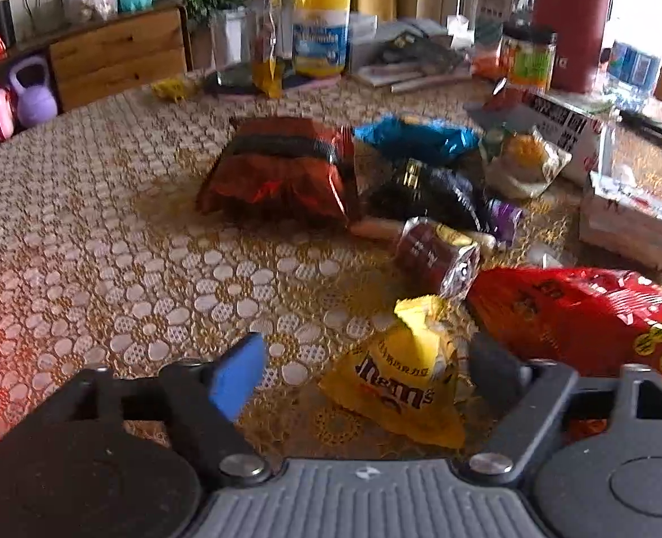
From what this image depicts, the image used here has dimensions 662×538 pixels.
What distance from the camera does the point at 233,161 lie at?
9.53 inches

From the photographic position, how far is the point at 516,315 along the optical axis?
0.499 feet

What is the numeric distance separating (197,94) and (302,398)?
1.248 ft

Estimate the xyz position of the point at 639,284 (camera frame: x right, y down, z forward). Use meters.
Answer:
(0.120, 0.008, 0.136)

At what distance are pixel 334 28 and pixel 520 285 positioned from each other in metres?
0.359

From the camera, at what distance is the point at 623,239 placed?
0.199 meters

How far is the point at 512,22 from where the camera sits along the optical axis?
360 mm

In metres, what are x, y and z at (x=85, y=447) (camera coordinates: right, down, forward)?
(-0.044, 0.032, 0.062)

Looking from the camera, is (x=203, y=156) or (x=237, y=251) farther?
(x=203, y=156)

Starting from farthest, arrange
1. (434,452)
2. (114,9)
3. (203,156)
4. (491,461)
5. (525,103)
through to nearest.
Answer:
(114,9) → (203,156) → (525,103) → (434,452) → (491,461)

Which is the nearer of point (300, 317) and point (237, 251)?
point (300, 317)

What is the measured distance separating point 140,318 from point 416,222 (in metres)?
0.144

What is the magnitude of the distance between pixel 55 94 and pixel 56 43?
0.190 meters

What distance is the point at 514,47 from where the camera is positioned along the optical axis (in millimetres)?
359

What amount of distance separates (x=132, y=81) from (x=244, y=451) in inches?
60.80

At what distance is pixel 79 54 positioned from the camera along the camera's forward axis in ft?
3.652

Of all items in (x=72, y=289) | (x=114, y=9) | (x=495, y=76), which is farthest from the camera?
(x=114, y=9)

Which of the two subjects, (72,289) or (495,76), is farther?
(495,76)

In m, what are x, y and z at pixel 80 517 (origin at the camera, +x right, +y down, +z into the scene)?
(-0.037, 0.036, 0.045)

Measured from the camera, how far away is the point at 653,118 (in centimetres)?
35.7

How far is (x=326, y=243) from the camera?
23.4 cm

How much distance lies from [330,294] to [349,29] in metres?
0.361

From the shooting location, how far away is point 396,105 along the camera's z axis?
0.381 metres
